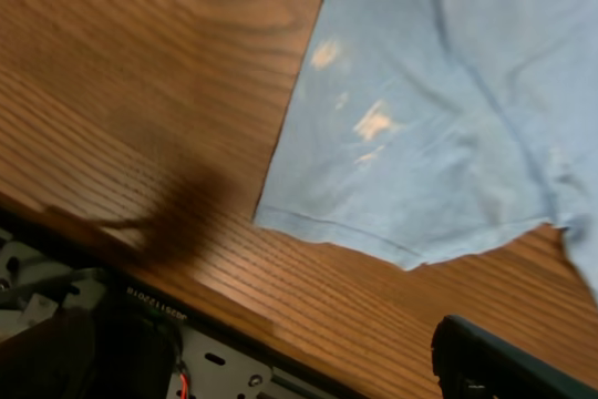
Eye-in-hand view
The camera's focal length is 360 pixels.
Input: Would you say the cloth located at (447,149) is left or right of the gripper? Tell me briefly.
Output: My answer: right.
Input: gripper pushed 3in where it points... still short of the cloth? Write 1 for yes and 0 for no.
Output: 1
